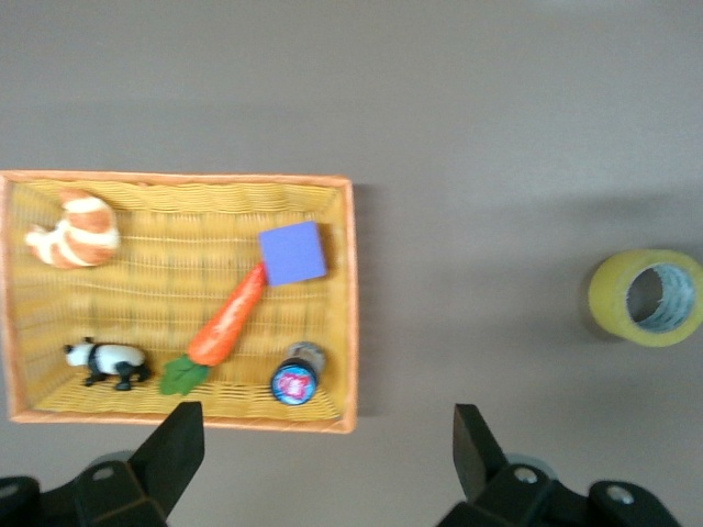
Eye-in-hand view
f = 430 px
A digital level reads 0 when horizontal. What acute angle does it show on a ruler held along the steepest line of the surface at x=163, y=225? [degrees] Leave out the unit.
1

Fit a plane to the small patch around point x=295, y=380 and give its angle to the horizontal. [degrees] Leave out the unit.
0

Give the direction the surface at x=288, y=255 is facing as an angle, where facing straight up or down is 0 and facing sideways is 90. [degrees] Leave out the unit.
2

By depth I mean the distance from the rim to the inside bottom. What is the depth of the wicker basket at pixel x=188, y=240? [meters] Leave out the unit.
0.067

